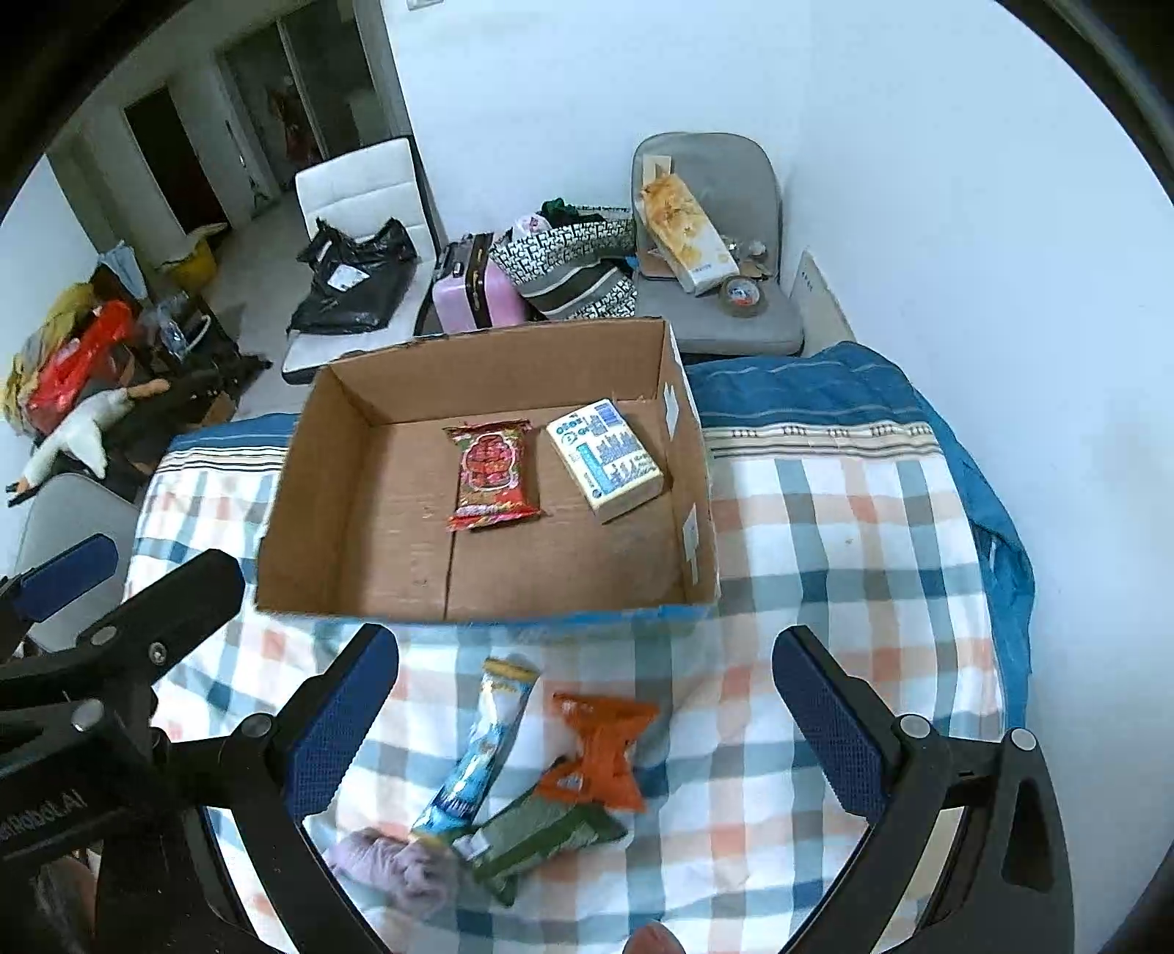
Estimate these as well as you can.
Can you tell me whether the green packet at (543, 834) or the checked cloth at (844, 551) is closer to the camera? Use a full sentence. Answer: Between the green packet at (543, 834) and the checked cloth at (844, 551), the one more in the foreground is the green packet.
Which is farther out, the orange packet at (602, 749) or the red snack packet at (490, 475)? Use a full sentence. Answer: Depth comparison of the orange packet at (602, 749) and the red snack packet at (490, 475): the farther is the red snack packet.
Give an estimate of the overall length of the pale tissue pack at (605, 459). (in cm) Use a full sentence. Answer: The true length of the pale tissue pack at (605, 459), not its pixel size, is 9.8 cm.
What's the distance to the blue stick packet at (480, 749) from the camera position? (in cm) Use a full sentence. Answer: The camera sees the blue stick packet at (480, 749) at a depth of 29.7 cm.
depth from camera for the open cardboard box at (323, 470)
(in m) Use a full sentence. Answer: The depth of the open cardboard box at (323, 470) is 0.373 m.
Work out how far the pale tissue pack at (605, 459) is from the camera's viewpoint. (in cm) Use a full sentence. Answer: The camera is separated from the pale tissue pack at (605, 459) by 36.7 cm.
